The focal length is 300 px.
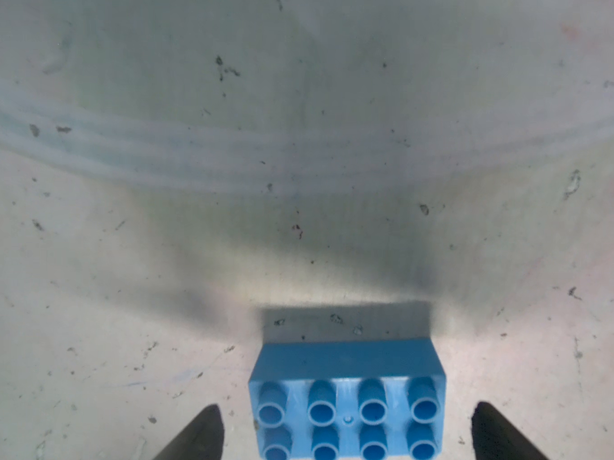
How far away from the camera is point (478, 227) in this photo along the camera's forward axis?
0.310 ft

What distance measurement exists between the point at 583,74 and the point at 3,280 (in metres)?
0.201

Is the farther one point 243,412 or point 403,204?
point 243,412

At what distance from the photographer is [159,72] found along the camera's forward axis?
96mm

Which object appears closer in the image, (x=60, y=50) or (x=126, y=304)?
(x=60, y=50)

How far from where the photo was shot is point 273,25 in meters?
0.088

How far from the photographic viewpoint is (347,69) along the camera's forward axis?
0.088 m

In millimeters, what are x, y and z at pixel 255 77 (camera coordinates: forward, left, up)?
(93, 14, 42)

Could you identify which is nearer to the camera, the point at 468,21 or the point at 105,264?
the point at 468,21

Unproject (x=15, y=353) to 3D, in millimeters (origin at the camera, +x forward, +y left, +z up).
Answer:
(132, 111, -45)

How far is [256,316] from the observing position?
115mm

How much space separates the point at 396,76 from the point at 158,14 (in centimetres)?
6.8

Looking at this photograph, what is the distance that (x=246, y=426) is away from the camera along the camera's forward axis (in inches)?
5.10

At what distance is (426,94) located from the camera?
3.41 inches

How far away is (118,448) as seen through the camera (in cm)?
14.1

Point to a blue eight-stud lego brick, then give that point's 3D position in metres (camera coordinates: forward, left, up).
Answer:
[348, 414], at (0.100, -0.015, -0.059)

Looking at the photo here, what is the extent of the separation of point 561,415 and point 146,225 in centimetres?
17.2

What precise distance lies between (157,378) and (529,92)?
0.529 feet
